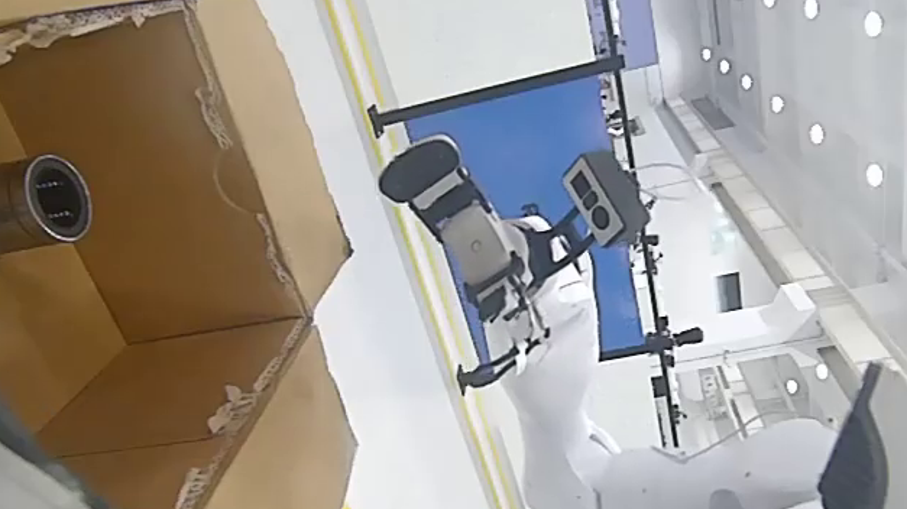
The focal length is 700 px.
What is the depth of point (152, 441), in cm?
40.5
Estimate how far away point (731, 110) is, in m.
8.423
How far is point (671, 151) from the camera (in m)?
7.785
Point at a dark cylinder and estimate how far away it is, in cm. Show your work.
Location: (28, 204)
Edge pixels: (0, 166), (17, 251)
Size in pixels = √((17 − 0)² + (251 − 166)²) = 87 px
Actual size ≈ 4.7 cm
Depth = focal length × actual size ÷ size in pixels = 700 × 4.7 ÷ 87 = 37.8 cm
